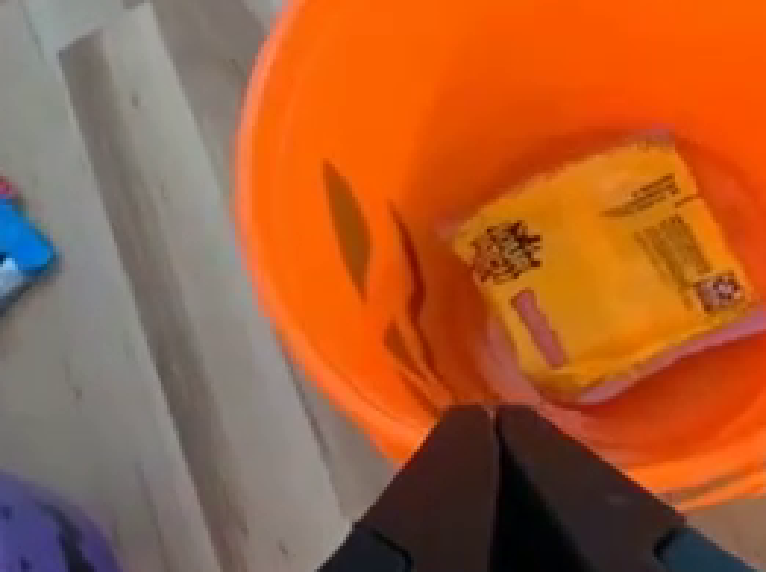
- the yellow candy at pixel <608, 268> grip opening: 7.6 cm
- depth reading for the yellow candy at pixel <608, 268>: 28.2 cm
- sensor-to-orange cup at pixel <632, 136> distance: 30.0 cm
